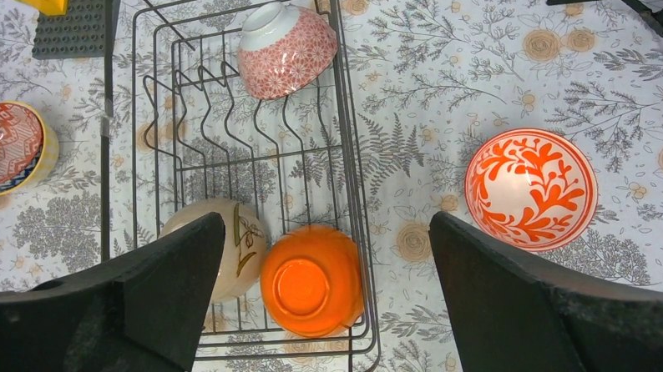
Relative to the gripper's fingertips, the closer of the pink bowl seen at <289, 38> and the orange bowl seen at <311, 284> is the orange bowl.
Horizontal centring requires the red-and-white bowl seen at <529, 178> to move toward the left.
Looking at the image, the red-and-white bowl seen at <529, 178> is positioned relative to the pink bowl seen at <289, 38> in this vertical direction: down.
